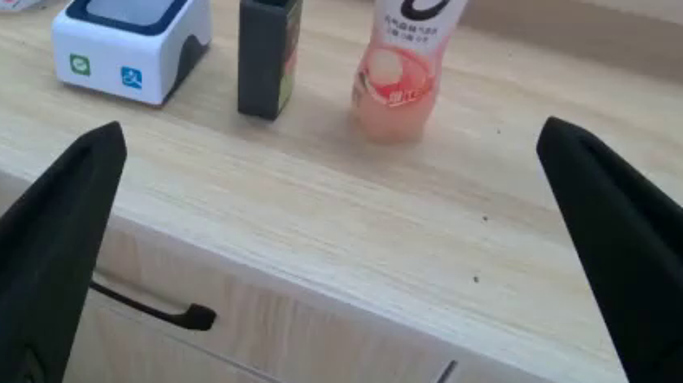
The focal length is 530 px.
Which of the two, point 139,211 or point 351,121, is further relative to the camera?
point 351,121

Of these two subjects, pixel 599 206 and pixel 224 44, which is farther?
pixel 224 44

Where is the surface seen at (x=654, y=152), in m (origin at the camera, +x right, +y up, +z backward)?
(0.264, 0.034, -0.472)

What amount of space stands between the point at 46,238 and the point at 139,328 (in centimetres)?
44.8

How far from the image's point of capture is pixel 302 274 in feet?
1.138

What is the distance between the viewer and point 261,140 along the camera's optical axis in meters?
0.420

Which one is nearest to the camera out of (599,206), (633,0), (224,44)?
(599,206)

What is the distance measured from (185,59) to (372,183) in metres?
0.195

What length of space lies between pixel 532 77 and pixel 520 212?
0.595 feet

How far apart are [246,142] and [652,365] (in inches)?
14.00

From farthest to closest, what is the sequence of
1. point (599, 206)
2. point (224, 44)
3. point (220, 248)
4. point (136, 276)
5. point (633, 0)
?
point (633, 0) > point (224, 44) > point (136, 276) > point (220, 248) > point (599, 206)

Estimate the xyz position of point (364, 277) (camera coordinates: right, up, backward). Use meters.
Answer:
(0.014, -0.056, -0.352)

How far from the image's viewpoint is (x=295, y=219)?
375 millimetres

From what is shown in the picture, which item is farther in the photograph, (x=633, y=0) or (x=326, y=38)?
(x=633, y=0)

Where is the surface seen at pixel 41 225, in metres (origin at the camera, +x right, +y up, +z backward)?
(-0.053, -0.006, -0.090)

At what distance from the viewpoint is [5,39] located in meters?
0.460

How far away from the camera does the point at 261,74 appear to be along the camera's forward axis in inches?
15.99

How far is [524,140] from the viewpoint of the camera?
0.460 meters

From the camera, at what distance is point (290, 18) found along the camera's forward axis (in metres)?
0.381

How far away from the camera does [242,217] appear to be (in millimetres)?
369

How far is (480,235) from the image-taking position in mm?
387

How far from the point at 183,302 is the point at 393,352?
0.548 ft

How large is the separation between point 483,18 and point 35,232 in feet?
1.890
